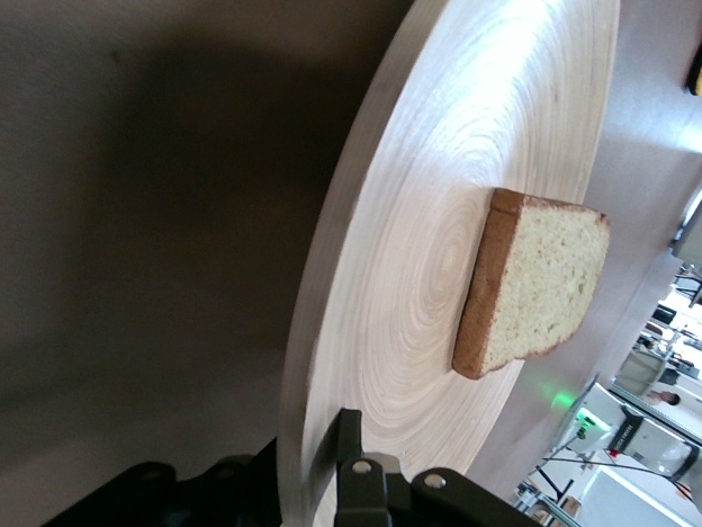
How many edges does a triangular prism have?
A triangular prism has nine edges.
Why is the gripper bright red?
The gripper isn't red; it's black.
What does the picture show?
A piece of bread sits on a round wooden board held at its edge by a black gripper, with a robot arm and a bright room in the background.
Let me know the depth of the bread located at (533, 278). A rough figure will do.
about 0.26 metres
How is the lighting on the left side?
Dim and shadowy
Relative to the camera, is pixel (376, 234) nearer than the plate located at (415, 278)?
yes
